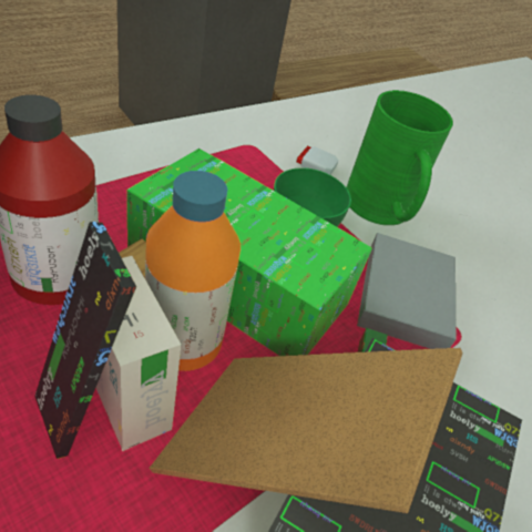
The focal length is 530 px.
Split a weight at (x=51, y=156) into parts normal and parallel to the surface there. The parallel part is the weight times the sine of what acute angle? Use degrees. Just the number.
56
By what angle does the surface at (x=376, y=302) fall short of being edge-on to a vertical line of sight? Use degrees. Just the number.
90
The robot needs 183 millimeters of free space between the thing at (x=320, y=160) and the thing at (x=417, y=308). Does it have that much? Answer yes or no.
No
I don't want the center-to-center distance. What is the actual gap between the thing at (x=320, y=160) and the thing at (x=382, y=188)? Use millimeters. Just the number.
22
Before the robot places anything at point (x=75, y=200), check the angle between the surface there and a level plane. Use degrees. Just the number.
90
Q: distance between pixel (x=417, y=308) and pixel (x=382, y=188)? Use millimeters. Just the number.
135
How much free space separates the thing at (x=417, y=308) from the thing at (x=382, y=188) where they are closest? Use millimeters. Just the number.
20
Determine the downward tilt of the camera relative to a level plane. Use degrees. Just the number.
45
